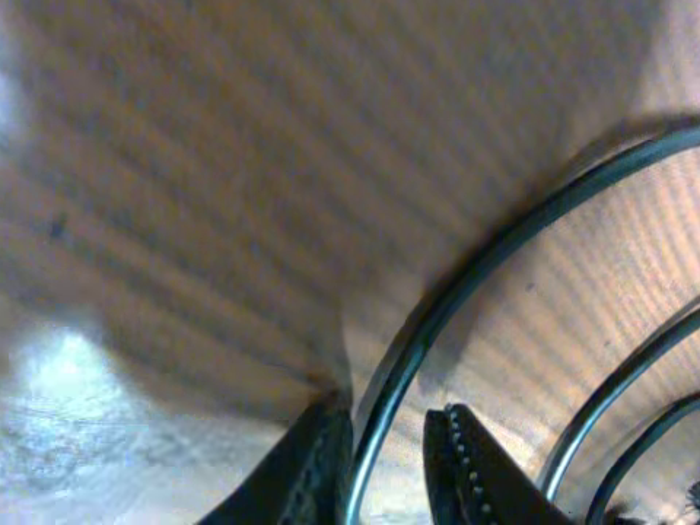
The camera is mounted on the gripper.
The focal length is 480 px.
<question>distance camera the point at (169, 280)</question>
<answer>7.1 cm.</answer>
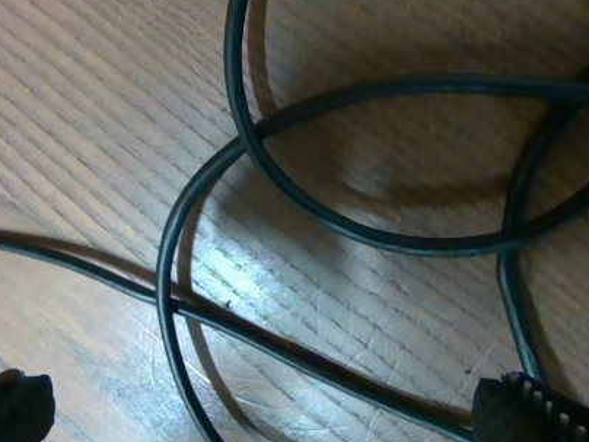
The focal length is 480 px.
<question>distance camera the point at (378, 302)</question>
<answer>13.6 cm.</answer>
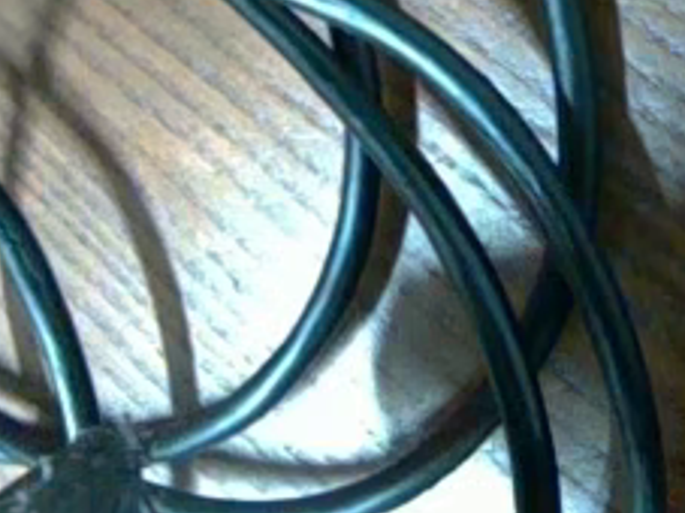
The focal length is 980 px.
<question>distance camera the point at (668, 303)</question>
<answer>10.1 cm.</answer>
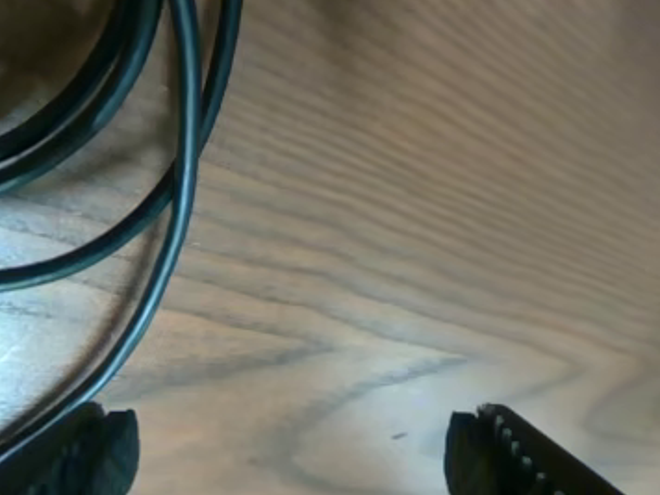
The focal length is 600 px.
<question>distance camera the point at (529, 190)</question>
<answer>22.4 cm.</answer>
